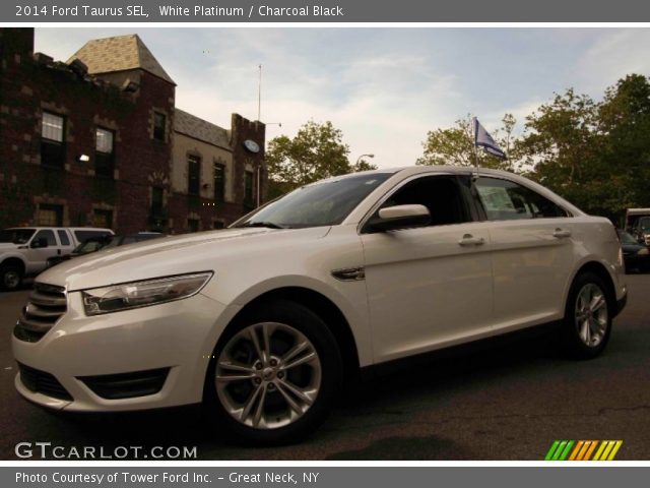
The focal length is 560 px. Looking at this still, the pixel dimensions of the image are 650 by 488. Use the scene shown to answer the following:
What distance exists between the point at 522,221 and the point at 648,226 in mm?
20502

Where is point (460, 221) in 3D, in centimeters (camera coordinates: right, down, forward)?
(98, -17, 404)

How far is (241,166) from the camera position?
3284 centimetres

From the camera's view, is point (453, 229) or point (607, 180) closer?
point (453, 229)

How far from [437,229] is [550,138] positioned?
1451 inches

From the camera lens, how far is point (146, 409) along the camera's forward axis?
2609 millimetres

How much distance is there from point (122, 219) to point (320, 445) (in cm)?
2215

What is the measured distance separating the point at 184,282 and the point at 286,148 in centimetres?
4695

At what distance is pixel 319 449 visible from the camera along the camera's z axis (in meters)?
2.89

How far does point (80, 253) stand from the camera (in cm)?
1305

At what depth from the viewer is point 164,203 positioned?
25922 mm

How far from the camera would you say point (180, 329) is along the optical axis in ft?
8.64

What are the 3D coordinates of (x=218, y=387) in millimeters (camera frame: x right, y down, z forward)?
(-528, 715, 2773)

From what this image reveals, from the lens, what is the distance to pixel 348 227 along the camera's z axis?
3434 mm

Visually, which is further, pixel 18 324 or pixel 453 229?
pixel 453 229

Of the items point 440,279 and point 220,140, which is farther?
point 220,140

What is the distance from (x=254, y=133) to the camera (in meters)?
34.3

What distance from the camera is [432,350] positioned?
141 inches

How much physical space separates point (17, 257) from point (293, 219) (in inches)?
480

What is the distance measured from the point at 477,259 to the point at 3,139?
1874 centimetres

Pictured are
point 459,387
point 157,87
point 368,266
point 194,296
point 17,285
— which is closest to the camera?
point 194,296

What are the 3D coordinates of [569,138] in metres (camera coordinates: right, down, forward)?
(15.84, -6.82, 36.16)

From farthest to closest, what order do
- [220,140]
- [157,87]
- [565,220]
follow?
[220,140] → [157,87] → [565,220]
